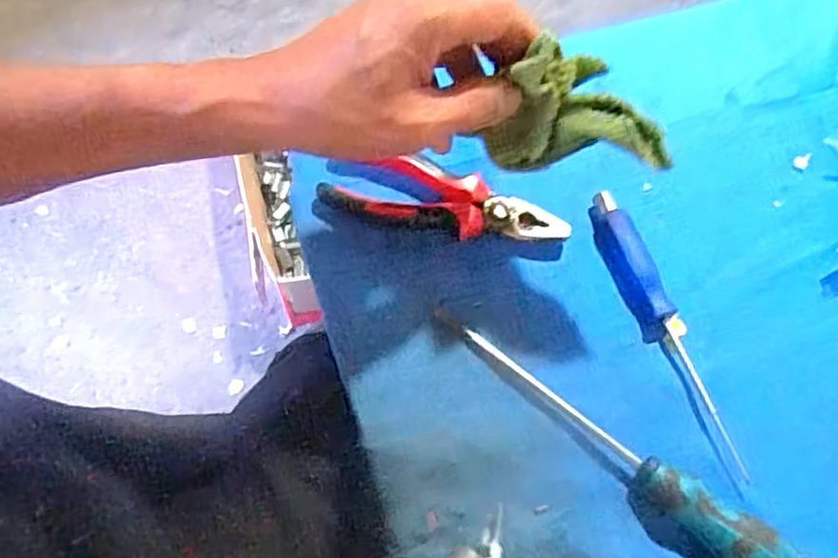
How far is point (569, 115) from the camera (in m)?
0.335
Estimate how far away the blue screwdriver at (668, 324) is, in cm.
41.7
